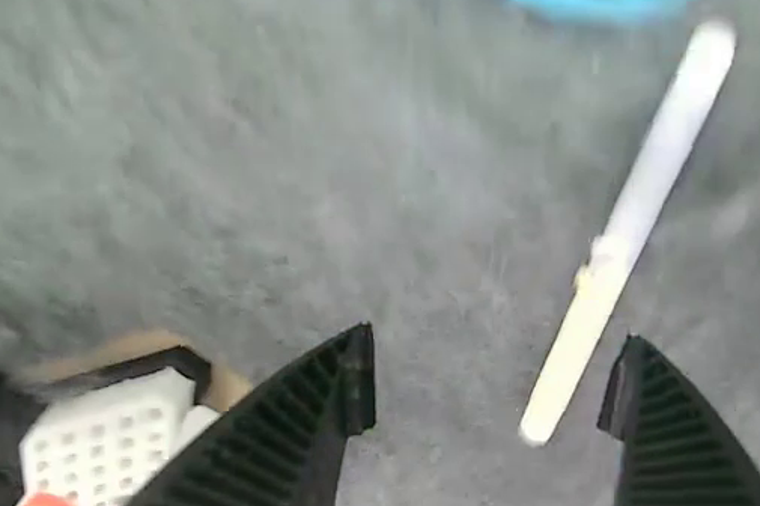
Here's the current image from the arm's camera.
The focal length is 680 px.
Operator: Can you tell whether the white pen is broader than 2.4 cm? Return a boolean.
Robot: false
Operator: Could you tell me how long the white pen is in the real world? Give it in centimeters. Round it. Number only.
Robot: 15
